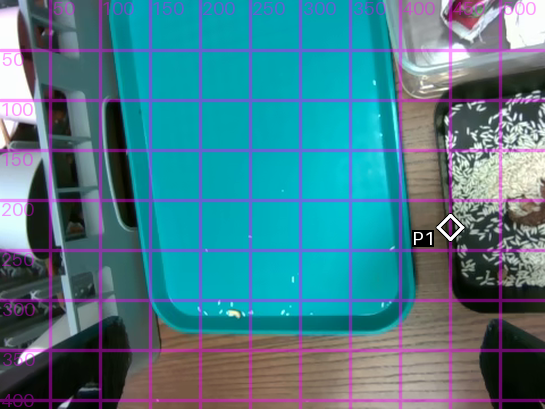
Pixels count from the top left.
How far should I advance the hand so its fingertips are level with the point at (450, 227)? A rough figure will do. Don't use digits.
twenty-two centimetres
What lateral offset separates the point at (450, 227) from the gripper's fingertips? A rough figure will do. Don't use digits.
thirteen centimetres to the right
